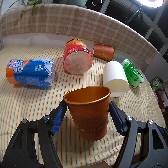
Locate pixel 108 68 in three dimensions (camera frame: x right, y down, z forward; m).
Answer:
(0.071, -0.044, 0.223)

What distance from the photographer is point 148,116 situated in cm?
21.2

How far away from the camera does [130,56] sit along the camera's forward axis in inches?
14.94

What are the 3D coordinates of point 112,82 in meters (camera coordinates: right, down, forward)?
(0.070, -0.003, 0.187)

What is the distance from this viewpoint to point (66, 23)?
240mm

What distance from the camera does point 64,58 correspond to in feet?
0.64

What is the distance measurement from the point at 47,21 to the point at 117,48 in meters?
0.34

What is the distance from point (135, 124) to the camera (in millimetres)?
60

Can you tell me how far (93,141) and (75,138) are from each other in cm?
4.0

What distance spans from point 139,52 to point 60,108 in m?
0.48

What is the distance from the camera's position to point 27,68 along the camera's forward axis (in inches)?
5.35

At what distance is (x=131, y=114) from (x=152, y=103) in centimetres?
18.2

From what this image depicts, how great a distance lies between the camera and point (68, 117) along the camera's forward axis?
16.1cm

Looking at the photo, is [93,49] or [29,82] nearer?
[29,82]

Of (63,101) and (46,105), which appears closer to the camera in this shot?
(63,101)

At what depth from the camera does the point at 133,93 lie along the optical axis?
10.68 inches
